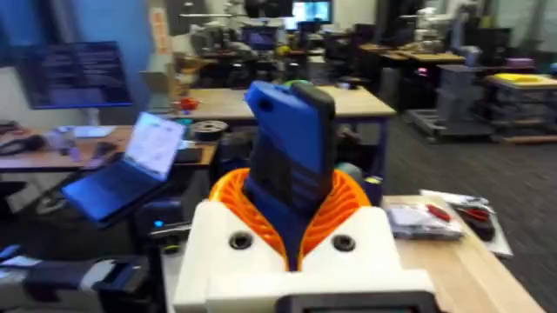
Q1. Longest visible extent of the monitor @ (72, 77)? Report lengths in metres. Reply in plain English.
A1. close to 0.60 meters

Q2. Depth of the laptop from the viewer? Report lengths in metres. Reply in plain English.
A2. The camera is 1.13 meters from the laptop.

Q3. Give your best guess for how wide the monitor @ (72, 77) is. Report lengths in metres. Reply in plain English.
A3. Just about 0.37 meters.

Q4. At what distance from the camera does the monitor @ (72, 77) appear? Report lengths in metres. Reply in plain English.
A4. The monitor @ (72, 77) sits about 1.85 meters away.

